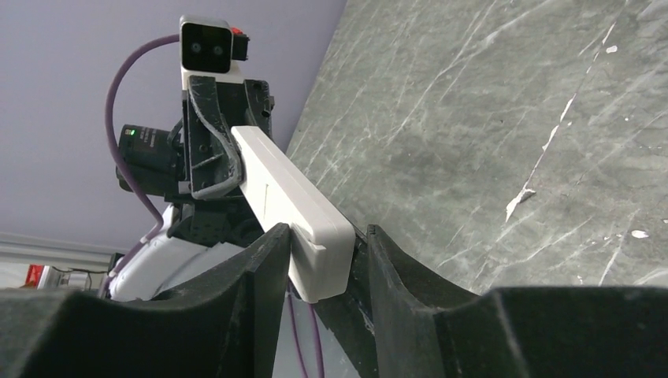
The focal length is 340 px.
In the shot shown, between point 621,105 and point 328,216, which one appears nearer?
point 328,216

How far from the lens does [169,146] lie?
0.335 m

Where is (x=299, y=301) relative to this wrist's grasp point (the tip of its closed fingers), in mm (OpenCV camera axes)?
(-56, 156, 374)

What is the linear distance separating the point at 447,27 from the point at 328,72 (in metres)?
0.285

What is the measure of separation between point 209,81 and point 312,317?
334 millimetres

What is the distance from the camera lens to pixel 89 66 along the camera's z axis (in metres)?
0.562

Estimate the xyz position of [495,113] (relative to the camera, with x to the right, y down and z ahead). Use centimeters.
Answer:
(15.0, -7.2, 33.0)

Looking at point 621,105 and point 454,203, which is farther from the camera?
point 454,203

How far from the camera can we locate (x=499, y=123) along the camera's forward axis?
32.3 cm

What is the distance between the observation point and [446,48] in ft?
1.338

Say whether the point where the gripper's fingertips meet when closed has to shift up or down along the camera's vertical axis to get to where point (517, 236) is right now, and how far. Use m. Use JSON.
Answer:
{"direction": "down", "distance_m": 0.022}

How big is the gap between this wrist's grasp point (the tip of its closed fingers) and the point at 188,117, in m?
0.188

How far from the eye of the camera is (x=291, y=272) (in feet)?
0.496

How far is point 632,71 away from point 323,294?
274 mm

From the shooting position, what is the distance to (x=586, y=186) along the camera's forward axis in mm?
250

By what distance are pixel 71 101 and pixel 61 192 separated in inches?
6.61

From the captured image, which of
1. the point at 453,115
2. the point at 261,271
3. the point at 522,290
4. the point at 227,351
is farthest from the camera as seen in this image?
the point at 453,115

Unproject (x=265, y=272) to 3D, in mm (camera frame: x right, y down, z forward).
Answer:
(-22, 24, 98)

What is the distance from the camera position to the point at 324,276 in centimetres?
13.7

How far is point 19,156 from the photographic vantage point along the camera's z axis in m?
0.568

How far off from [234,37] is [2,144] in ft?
1.728

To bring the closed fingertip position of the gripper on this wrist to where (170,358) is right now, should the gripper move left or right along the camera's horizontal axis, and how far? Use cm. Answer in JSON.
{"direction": "left", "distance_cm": 2.0}

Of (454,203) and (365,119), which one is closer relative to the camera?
(454,203)

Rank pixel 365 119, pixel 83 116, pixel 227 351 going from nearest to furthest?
pixel 227 351
pixel 365 119
pixel 83 116

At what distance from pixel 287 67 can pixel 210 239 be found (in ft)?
1.392

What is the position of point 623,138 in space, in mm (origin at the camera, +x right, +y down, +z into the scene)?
(200, -35, 239)

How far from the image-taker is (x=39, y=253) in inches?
24.64
